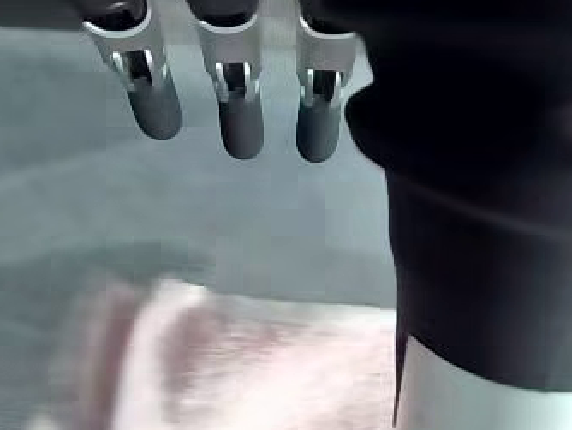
**Question:** Guess how far point <552, 237> is from the lens. Give it in inches.
**Answer:** Approximately 1.7 inches

**Question:** What's the camera's distance to point <163, 218>, in inches?
**Answer:** Approximately 9.4 inches

**Question:** does the camera sit more than 16 inches from point <113, 204>
Reply YES or NO.
**Answer:** NO

**Question:** Compute the norm of the vector from point <113, 204> to point <103, 232>. Give it in inches.
**Answer:** Approximately 0.5 inches

**Question:** How far do you reckon point <552, 237> is from point <40, 139>, in inches?
**Answer:** Approximately 10.0 inches

